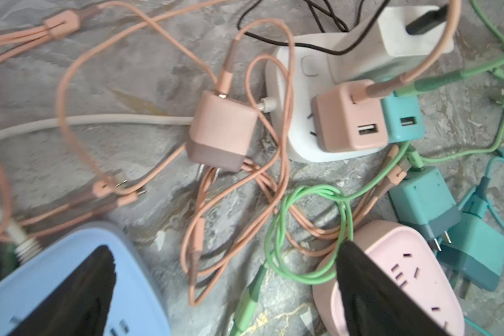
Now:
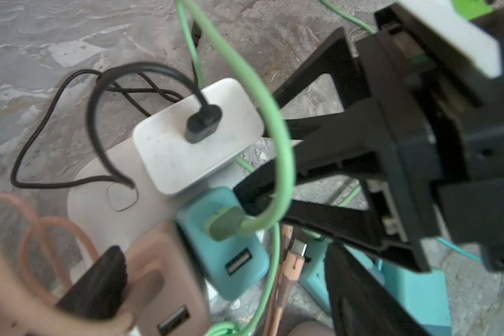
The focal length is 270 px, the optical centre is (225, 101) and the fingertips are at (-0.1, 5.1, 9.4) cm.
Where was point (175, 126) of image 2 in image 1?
[401, 19]
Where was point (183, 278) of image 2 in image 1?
[378, 109]
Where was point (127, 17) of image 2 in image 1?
out of view
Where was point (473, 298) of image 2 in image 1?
out of view
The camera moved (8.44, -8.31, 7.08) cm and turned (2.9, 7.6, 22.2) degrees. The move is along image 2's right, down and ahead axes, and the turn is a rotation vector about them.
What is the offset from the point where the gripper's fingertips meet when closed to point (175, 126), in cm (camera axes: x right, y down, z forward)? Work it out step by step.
Match in image 1: (401, 19)
Lens distortion: small
Corrected for the turn = (401, 19) rotated by (-2.9, -7.6, -22.2) degrees = (315, -11)
Shift in x = 315 - 175 = 140 px
Pixels from centre = 315 - 225 = 90 px
Depth = (focal length * move right - pixels from centre * move ahead) / shift = (270 * 8.44 - 90 * 7.08) / 140 = (2278.8 - 637.2) / 140 = 1641.6 / 140 = 11.7 cm
Right of the camera = (x - centre x) * depth / focal length = (175 - 225) * 11.7 / 270 = -2.2 cm
Down from the camera = (y - centre y) * depth / focal length = (126 - 101) * 11.7 / 270 = 1.1 cm
From the fingertips = (right, down, depth) - fingertips = (-2.2, 1.1, 11.7) - (-0.1, 5.1, 9.4) = (-2.1, -4.0, 2.3) cm
Is that point where the fingertips would close? no
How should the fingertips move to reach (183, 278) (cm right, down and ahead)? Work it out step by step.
Match in image 1: (378, 109)
Lens distortion: small
Corrected for the turn = (378, 109) rotated by (-2.9, -7.6, -22.2) degrees = (329, 73)
Shift in y = 73 - 278 = -205 px
Pixels from centre = 73 - 101 = -28 px
Depth = (focal length * move down - pixels from centre * move ahead) / shift = (270 * (-8.31) - (-28) * 7.08) / (-205) = (-2243.7 - (-198.24)) / (-205) = -2045.46 / (-205) = 10.0 cm
Right of the camera: about -1.6 cm
Down from the camera: about 6.1 cm
From the fingertips = (right, down, depth) - fingertips = (-1.6, 6.1, 10.0) - (-0.1, 5.1, 9.4) = (-1.5, 1.0, 0.6) cm
Is that point where the fingertips would close? maybe
